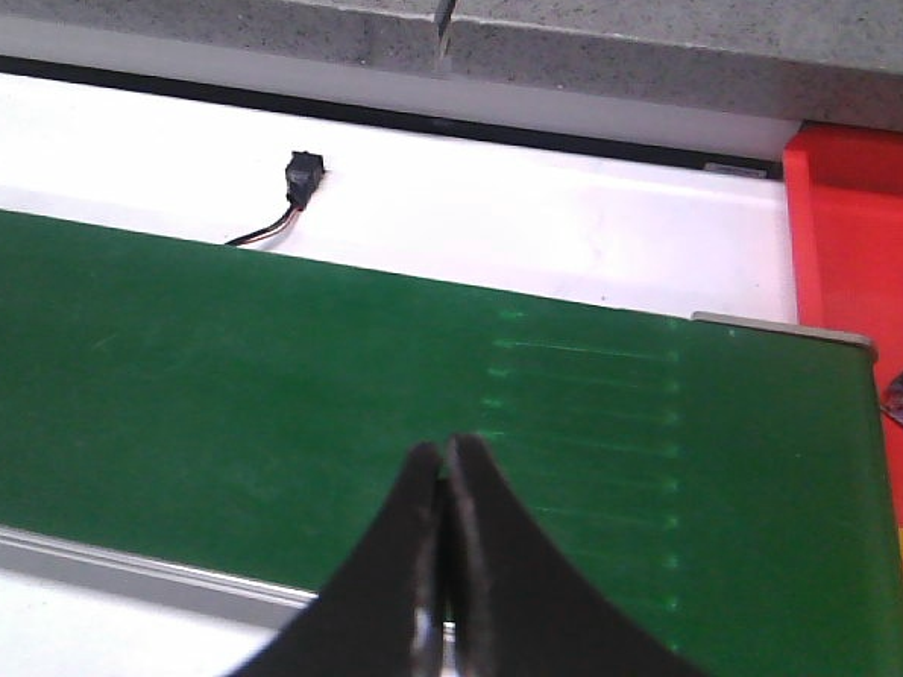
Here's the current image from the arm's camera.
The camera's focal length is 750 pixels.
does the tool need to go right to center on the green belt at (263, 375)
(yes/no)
no

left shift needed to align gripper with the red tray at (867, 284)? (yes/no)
no

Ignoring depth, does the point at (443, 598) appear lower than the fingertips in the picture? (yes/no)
Yes.

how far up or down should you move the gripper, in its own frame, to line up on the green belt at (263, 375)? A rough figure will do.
7 cm down.

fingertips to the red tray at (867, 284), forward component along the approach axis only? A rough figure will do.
31 cm forward.

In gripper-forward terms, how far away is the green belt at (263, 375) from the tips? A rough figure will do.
19 cm forward.

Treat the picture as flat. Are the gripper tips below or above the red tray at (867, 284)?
Below.

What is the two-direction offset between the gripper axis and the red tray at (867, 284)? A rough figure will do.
24 cm right / 8 cm down.

